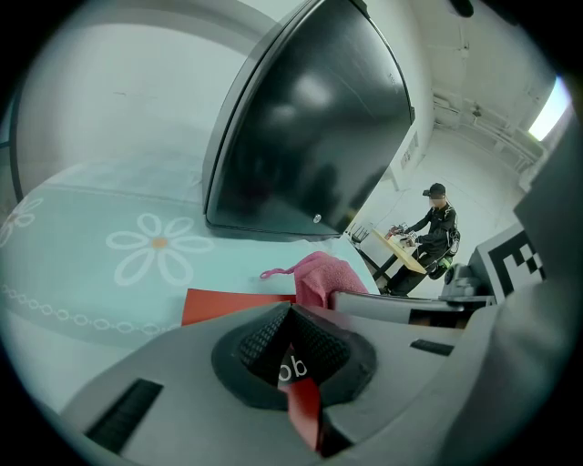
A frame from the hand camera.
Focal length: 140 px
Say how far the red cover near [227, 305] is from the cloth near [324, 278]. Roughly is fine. approx 98 mm
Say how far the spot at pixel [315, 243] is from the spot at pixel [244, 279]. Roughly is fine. approx 218 mm
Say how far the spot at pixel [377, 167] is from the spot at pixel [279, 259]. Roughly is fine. approx 341 mm
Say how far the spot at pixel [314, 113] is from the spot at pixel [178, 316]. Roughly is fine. approx 295 mm
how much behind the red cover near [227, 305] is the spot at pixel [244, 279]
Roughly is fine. About 74 mm further away.
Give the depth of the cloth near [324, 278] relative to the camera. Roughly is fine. Around 138 mm.
